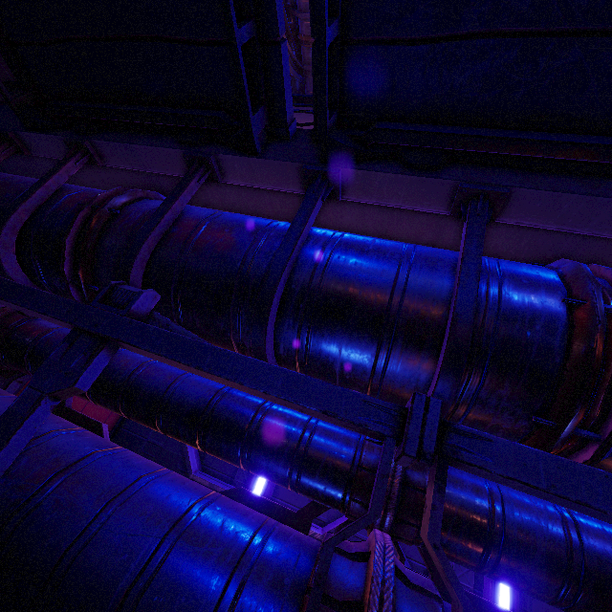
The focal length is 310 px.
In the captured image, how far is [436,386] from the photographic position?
221cm

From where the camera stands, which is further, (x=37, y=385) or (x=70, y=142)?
(x=70, y=142)

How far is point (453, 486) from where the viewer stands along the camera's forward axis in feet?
8.02

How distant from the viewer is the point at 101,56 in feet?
11.7

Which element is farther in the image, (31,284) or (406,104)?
(31,284)

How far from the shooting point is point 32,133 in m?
4.34

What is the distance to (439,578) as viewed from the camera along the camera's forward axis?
112 inches

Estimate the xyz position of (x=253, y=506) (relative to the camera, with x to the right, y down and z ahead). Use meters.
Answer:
(-0.56, 2.17, 3.31)

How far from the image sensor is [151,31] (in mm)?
3162

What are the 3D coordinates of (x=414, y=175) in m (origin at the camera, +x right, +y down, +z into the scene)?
(1.01, -1.22, 2.86)

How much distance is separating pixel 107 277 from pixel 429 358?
3437mm

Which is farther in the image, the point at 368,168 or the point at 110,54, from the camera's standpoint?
the point at 110,54

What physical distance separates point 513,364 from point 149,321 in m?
2.96

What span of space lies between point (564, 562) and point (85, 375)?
364 centimetres

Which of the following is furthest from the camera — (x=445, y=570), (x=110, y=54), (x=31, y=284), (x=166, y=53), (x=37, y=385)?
(x=31, y=284)

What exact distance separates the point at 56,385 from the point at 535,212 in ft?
13.5

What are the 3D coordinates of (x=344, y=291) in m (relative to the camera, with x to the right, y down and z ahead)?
(0.34, -0.13, 2.67)

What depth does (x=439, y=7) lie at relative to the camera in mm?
2297

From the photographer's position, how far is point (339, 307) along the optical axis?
2.64 meters

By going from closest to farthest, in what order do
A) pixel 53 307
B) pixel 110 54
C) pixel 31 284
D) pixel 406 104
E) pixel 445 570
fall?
pixel 445 570 < pixel 53 307 < pixel 406 104 < pixel 110 54 < pixel 31 284

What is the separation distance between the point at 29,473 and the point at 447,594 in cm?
360

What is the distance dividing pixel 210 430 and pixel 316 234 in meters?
2.17

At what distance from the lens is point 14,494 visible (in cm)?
208
